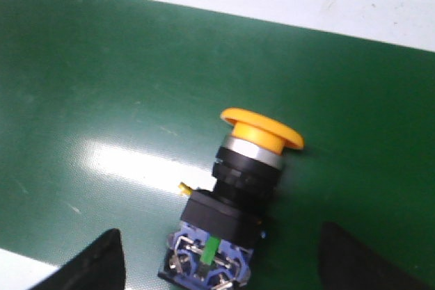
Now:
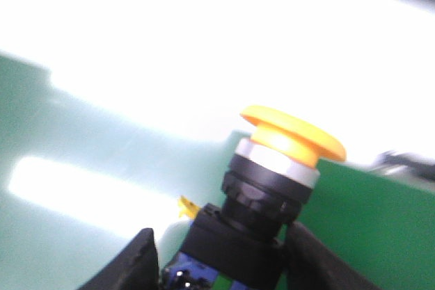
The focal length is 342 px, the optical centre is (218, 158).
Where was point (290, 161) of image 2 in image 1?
moved
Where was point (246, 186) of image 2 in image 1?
moved
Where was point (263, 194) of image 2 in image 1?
moved
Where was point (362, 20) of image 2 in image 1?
out of view
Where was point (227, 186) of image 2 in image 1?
moved
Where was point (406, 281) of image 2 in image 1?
out of view
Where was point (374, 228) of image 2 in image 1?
out of view
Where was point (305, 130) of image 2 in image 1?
moved
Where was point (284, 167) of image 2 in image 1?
moved
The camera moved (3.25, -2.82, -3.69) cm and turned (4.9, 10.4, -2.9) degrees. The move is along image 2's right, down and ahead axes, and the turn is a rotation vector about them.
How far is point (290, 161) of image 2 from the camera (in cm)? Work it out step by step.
Match in image 1: it moved, so can't triangulate
Depth ~ 10.5 cm
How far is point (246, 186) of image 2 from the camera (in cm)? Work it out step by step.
Match in image 1: it moved, so can't triangulate
Depth ~ 10.6 cm
